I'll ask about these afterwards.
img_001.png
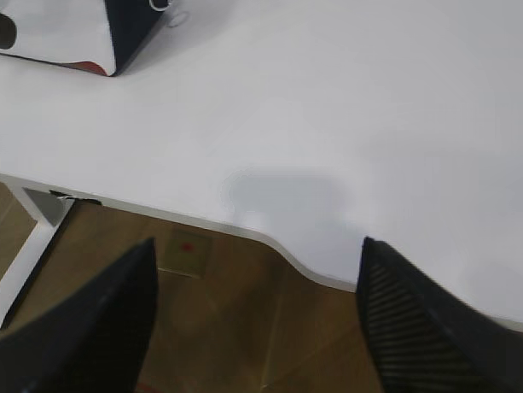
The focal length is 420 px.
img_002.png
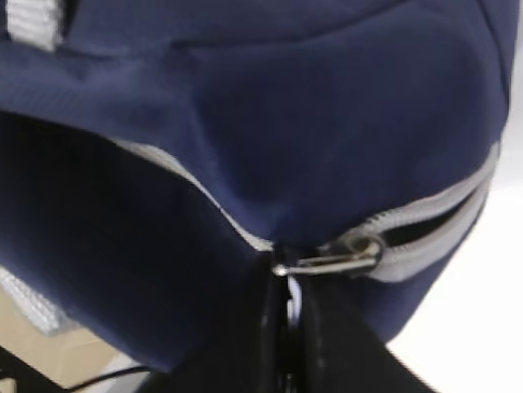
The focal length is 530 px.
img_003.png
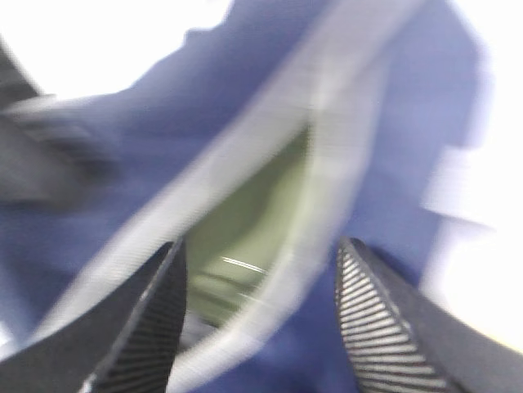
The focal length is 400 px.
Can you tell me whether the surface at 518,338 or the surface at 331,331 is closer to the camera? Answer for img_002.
I'd say the surface at 331,331.
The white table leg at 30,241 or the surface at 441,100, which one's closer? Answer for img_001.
Looks like the surface at 441,100.
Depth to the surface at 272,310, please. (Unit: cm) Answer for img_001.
120 centimetres or so.
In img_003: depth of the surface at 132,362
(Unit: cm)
7 centimetres or so.
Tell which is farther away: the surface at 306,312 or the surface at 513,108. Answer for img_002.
Looks like the surface at 513,108.
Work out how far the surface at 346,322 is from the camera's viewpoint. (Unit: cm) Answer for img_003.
I'd estimate 11 centimetres.
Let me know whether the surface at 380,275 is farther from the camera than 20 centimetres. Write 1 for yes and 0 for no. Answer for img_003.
0
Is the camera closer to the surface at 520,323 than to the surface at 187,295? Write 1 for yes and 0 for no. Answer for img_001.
1
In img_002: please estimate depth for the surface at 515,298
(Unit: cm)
I'd say 27 centimetres.
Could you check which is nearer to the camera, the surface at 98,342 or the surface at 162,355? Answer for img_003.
The surface at 98,342 is closer.
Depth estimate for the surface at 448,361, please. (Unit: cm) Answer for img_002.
The surface at 448,361 sits about 29 centimetres away.
